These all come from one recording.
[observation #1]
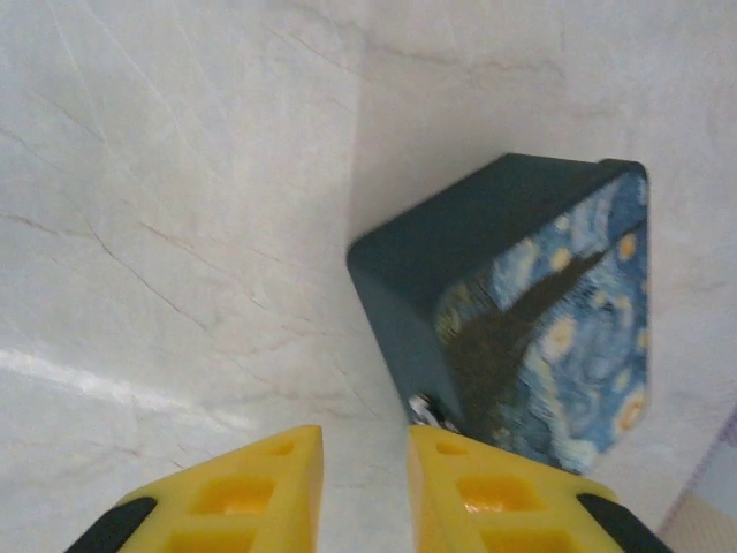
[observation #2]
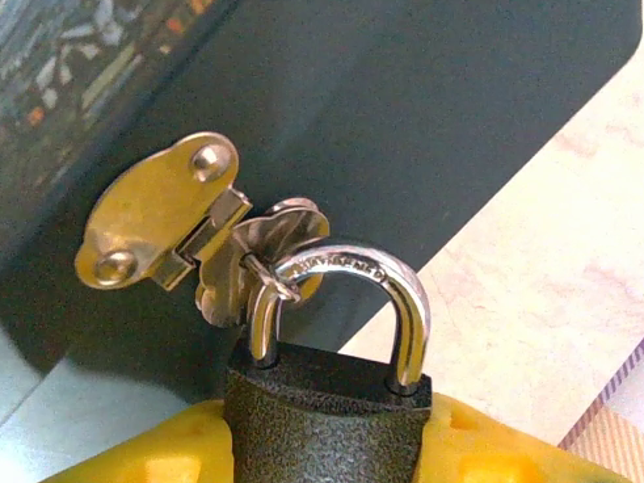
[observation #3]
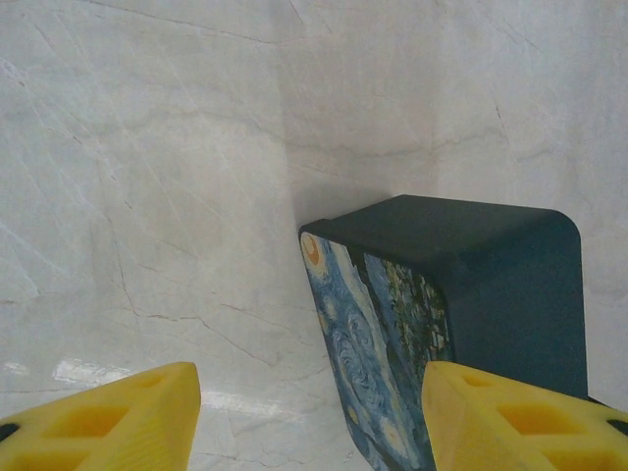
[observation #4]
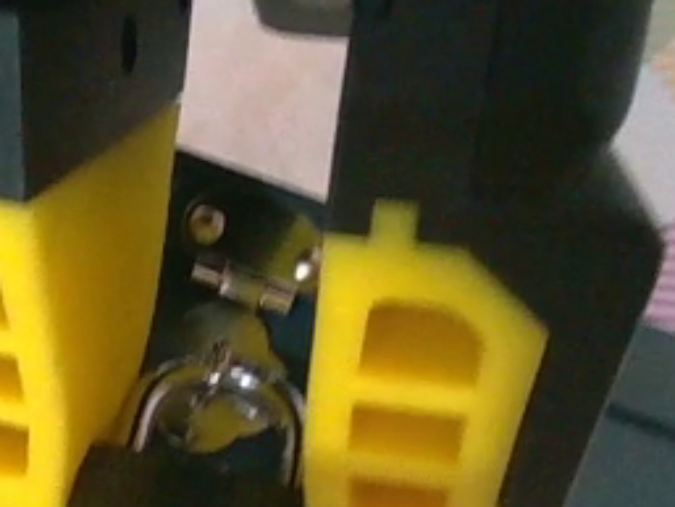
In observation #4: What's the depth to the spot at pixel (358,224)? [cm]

8.3

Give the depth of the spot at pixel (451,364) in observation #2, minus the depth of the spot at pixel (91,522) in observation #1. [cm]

22.0

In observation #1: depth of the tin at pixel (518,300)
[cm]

18.6

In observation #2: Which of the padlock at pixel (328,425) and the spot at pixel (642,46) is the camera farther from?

spot at pixel (642,46)

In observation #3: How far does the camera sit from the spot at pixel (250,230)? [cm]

23.2

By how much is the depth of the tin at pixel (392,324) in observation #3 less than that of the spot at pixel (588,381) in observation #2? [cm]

41.7

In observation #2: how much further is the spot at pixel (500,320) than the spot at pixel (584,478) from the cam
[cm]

37.4

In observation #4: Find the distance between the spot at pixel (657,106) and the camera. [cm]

66.4

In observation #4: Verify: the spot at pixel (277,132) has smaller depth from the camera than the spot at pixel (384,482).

nope

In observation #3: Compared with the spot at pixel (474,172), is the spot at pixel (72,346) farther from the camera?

nope

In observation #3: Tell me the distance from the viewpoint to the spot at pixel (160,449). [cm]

7.1

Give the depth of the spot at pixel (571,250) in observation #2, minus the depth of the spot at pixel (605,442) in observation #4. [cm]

28.8

